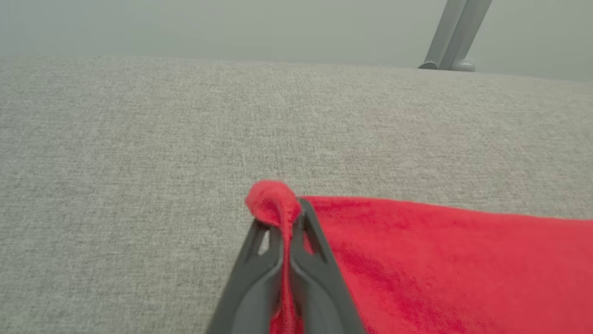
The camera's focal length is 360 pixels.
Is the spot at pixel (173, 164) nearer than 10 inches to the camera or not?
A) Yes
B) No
A)
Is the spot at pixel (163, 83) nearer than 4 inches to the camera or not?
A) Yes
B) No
B)
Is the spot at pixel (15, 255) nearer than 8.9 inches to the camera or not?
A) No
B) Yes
B)
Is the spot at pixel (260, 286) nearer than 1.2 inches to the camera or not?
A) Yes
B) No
B)
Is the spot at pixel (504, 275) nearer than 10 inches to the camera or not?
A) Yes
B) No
A)
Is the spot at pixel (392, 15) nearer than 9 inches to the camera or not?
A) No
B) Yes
A)
